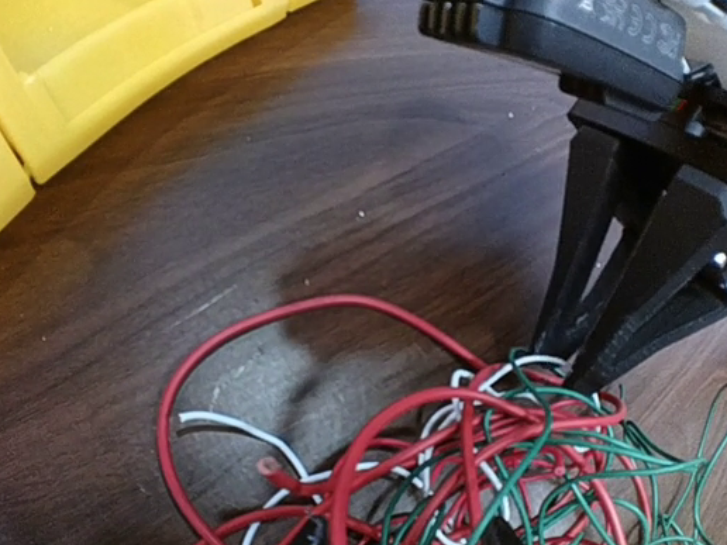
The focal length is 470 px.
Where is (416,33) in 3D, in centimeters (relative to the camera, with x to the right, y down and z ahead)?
(2.8, -13.5, 24.3)

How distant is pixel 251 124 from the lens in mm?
177

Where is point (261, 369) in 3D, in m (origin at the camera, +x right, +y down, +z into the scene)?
(-0.031, 0.029, 0.137)

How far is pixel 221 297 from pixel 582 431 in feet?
0.38

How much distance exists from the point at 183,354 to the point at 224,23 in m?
0.12

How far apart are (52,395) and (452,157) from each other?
0.18 meters

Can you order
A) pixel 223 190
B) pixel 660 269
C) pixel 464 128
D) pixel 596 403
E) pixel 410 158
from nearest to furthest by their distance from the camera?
pixel 660 269
pixel 596 403
pixel 223 190
pixel 410 158
pixel 464 128

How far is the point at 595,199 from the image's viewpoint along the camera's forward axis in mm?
129

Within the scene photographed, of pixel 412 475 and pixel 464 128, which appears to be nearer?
pixel 412 475

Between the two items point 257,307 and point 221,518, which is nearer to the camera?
point 221,518

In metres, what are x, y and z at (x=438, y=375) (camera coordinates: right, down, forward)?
(0.025, 0.034, 0.154)

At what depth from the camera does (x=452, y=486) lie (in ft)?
0.35

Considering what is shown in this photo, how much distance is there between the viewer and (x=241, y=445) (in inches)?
4.93

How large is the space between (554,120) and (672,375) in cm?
15.4

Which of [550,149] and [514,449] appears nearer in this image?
[514,449]

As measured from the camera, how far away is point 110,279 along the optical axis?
0.13m

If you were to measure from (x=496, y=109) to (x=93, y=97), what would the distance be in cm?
19.1

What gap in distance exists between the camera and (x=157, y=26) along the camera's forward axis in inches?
5.17

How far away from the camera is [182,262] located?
144 millimetres

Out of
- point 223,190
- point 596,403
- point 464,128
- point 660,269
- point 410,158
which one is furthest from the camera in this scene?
point 464,128

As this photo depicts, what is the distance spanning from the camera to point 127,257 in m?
0.14

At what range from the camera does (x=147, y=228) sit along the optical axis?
14.5 cm

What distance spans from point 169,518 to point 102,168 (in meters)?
0.12
